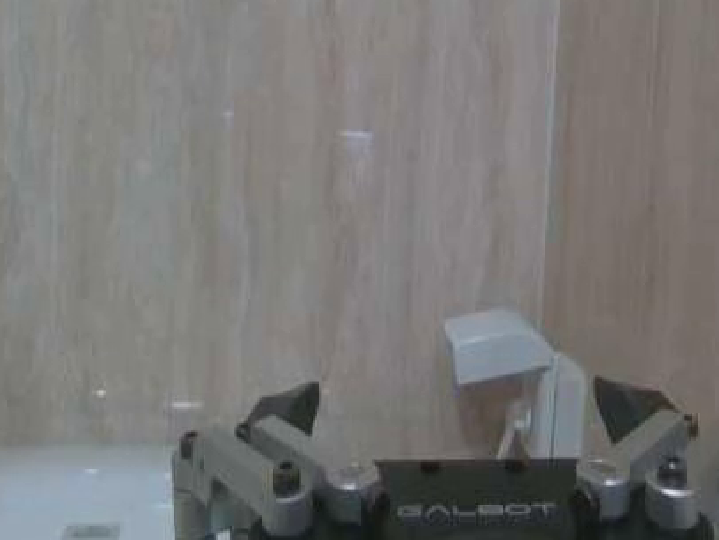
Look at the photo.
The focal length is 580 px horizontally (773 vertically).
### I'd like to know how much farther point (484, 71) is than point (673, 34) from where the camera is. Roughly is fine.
0.20 metres

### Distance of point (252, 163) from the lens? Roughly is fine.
0.68 metres

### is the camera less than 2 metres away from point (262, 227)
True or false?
true

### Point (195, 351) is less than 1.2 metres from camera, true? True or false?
true

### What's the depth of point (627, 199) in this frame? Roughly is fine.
0.56 metres

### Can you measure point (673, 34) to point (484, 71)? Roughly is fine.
0.24 metres

